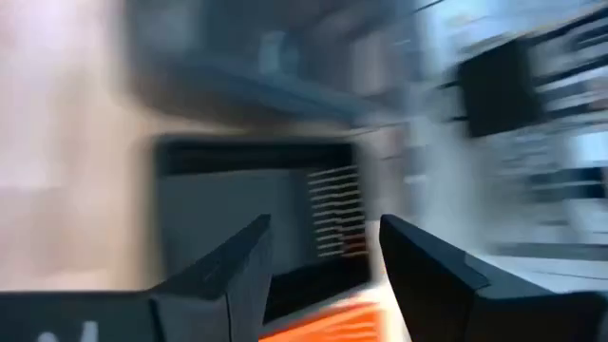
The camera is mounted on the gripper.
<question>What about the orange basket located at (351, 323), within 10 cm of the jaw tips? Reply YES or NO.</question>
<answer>NO.</answer>
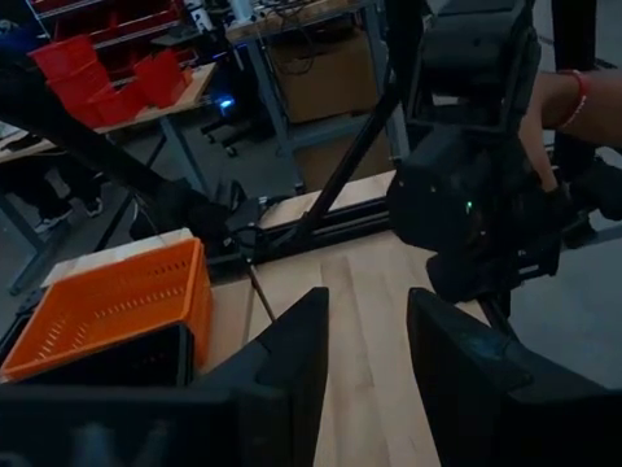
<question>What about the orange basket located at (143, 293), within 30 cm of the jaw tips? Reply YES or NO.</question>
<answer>NO.</answer>
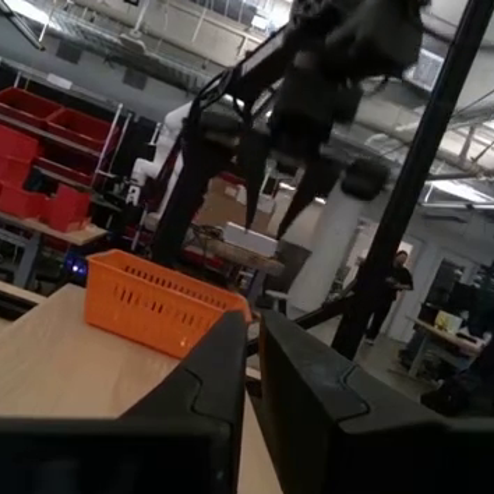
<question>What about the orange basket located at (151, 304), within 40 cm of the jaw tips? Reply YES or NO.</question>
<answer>YES.</answer>
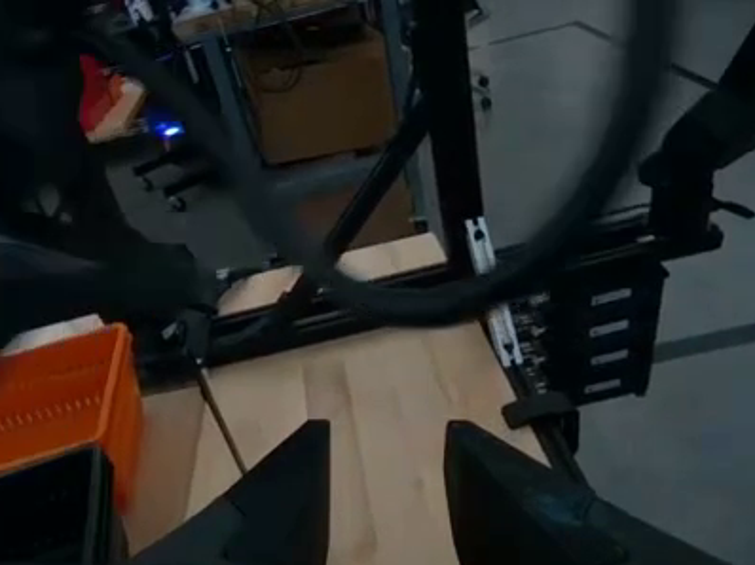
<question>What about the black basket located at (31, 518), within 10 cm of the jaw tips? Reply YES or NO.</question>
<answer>NO.</answer>
